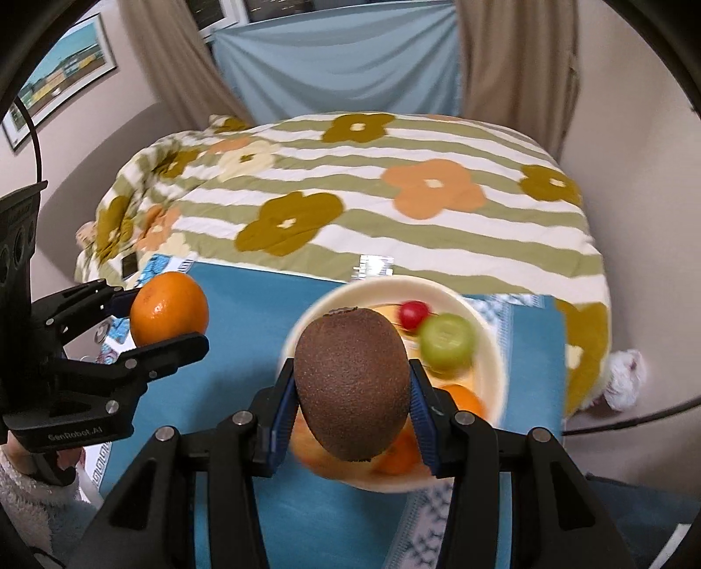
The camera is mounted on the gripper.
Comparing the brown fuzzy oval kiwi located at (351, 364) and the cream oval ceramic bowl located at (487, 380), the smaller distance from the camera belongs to the brown fuzzy oval kiwi.
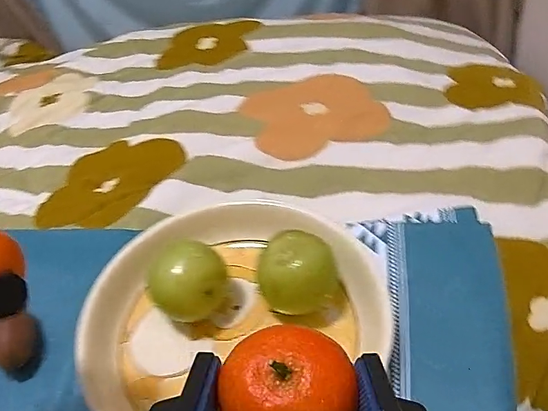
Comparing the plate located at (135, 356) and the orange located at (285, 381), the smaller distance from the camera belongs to the orange.
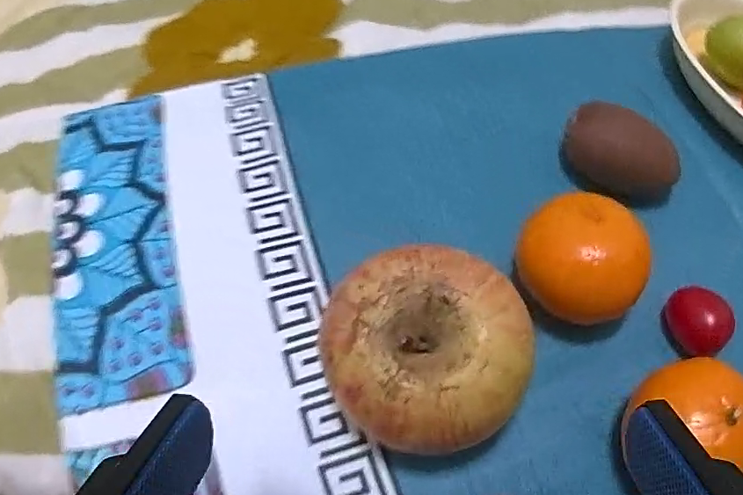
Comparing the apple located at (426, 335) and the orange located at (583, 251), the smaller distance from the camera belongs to the apple.
